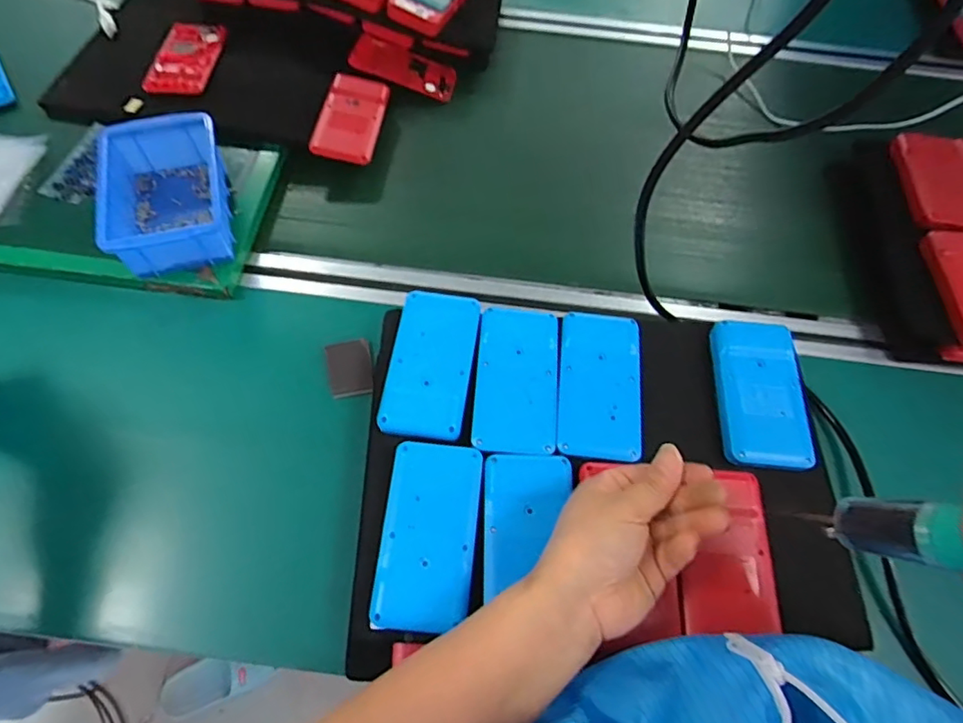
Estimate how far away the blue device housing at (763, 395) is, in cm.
43.0
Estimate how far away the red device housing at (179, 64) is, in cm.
61.4
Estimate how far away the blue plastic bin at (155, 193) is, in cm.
50.7
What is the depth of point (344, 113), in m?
0.589
